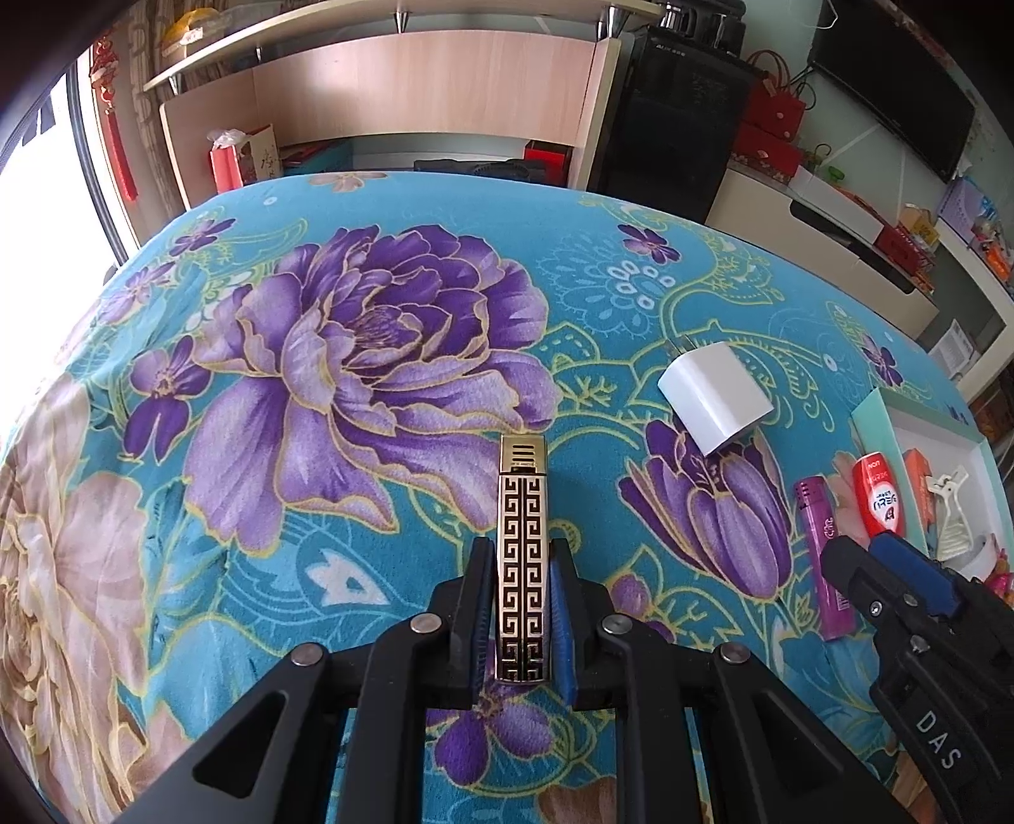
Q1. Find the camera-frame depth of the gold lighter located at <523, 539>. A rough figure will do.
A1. 0.11 m.

